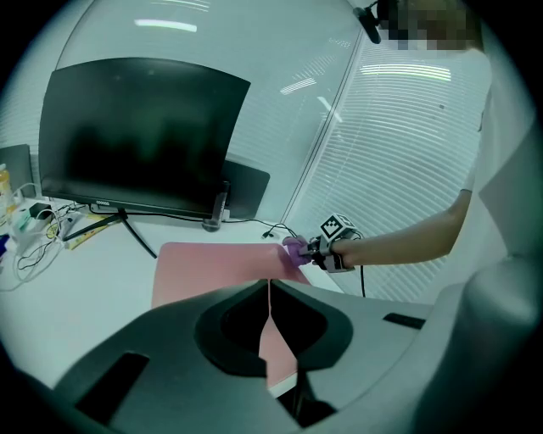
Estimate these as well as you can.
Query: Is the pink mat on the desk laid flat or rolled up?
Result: The pink mat is laid flat on the desk.
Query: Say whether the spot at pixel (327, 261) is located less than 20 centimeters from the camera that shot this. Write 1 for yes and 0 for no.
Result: 0
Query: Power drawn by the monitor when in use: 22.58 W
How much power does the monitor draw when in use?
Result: The monitor draws 22.58 W when in use.
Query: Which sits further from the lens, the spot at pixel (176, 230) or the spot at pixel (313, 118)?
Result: The spot at pixel (313, 118)
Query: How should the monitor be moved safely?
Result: Unplug its cables first, then lift it with both hands without pressing on the screen.
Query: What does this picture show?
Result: A wide-angle view over a white desk with a black monitor, a pink mat and some cables, while a person on the right reaches in with a device strapped to their wrist.
